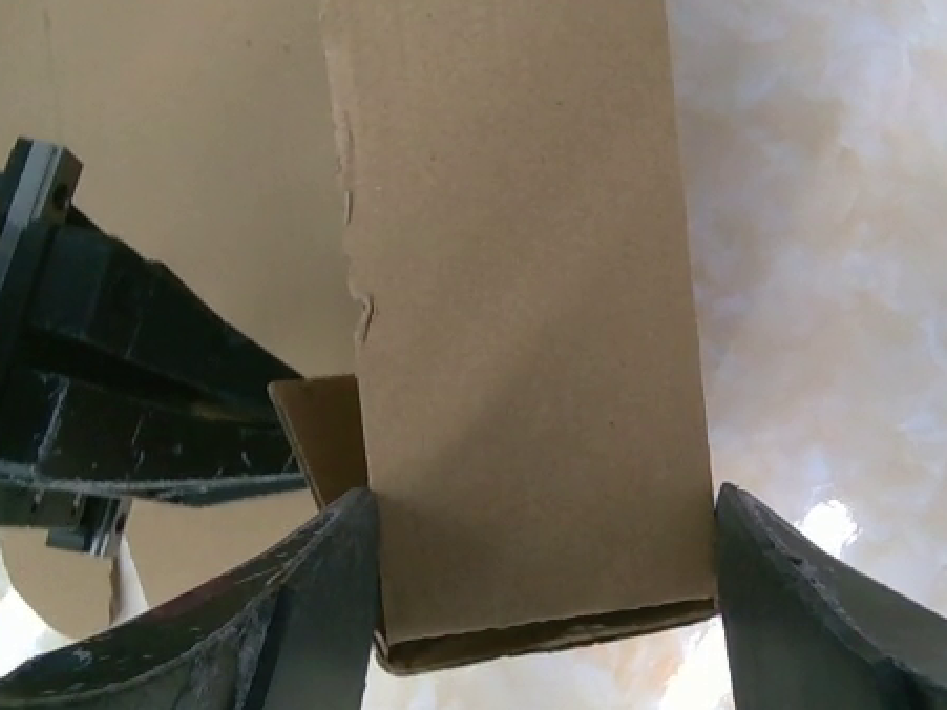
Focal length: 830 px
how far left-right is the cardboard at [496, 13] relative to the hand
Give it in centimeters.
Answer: left: 1.0 cm
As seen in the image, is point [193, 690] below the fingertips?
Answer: yes
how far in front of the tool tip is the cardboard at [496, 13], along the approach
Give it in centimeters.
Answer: approx. 6.4 cm
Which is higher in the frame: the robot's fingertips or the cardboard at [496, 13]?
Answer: the cardboard at [496, 13]
